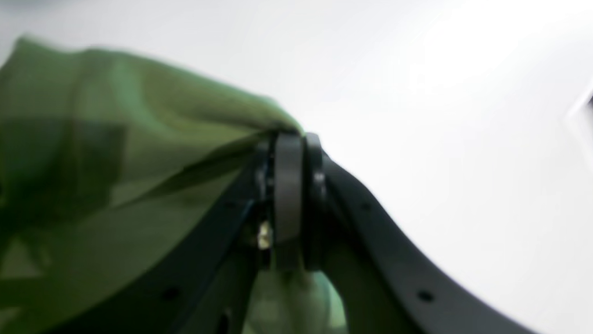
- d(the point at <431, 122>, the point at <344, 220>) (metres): 0.244
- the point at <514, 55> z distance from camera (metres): 0.332
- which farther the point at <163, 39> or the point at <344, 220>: point at <163, 39>
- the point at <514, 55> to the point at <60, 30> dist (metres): 0.394
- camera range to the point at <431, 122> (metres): 0.290
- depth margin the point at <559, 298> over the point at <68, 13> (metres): 0.160
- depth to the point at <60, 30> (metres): 0.193
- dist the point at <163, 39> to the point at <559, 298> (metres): 0.473
